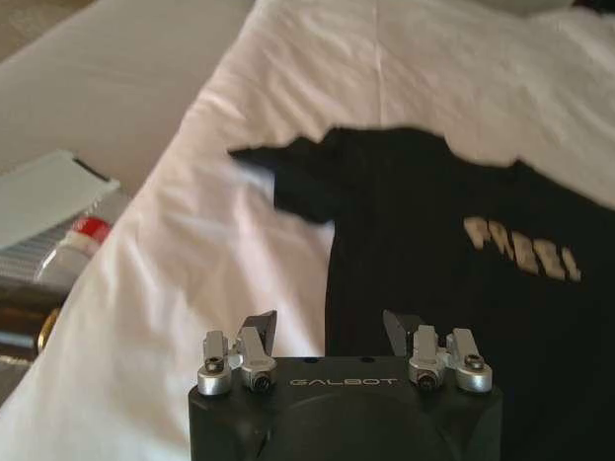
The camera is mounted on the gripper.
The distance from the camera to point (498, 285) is 42.0cm.
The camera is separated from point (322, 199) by 50.0cm.
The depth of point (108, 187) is 65.6cm.
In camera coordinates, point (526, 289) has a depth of 42.0cm.
